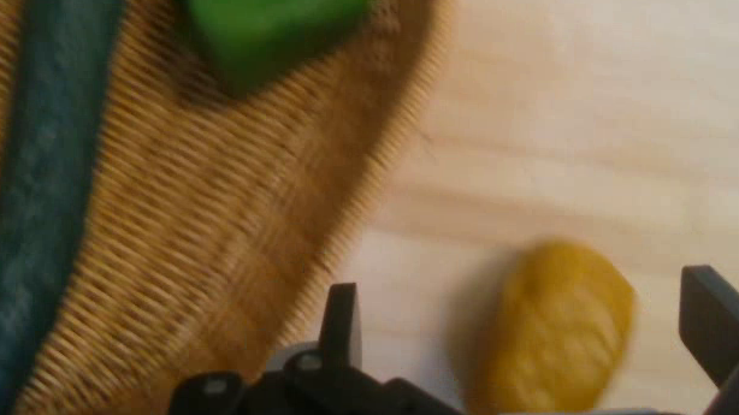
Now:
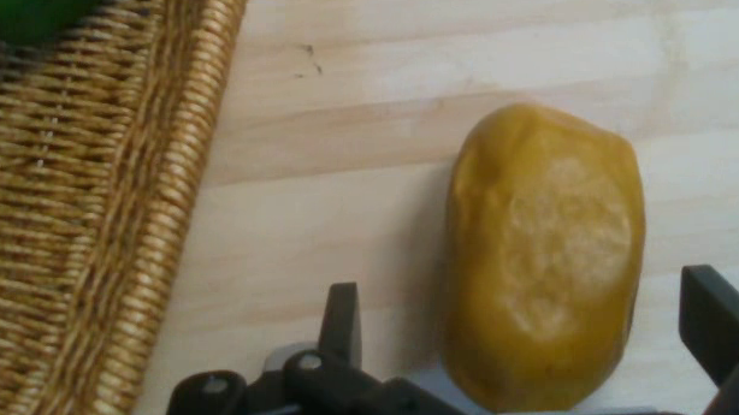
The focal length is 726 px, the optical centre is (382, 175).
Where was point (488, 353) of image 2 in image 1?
[496, 408]
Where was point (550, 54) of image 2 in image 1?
[599, 191]
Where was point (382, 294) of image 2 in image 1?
[431, 333]
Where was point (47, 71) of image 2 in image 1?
[241, 109]
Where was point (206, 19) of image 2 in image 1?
[379, 153]
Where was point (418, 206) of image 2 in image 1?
[472, 278]
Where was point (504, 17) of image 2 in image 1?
[574, 153]
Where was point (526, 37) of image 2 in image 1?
[585, 173]
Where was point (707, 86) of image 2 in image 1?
[705, 246]
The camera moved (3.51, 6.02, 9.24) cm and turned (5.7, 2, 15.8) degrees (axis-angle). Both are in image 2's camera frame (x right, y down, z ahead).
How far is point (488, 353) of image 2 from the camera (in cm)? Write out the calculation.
Same point in image 1: (496, 408)
Lens distortion: small
With the camera's turn undone = (496, 408) rotated by (-5.7, -2, -15.8) degrees = (545, 450)
Shift in y = 450 − 353 = 97 px
Pixels from centre = 450 − 175 = 275 px
Depth = (focal length × move down − pixels from centre × move ahead) ÷ shift = (726 × 6.02 − 275 × 9.24) ÷ 97 = (4370.52 − 2541) ÷ 97 = 1829.52 ÷ 97 = 18.9 cm
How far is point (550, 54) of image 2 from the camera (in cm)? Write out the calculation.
Same point in image 1: (599, 191)
Lens distortion: small
With the camera's turn undone = (599, 191) rotated by (-5.7, -2, -15.8) degrees = (579, 206)
Shift in y = 206 − 54 = 152 px
Pixels from centre = 206 − 175 = 31 px
Depth = (focal length × move down − pixels from centre × move ahead) ÷ shift = (726 × 6.02 − 31 × 9.24) ÷ 152 = (4370.52 − 286.44) ÷ 152 = 4084.08 ÷ 152 = 26.9 cm
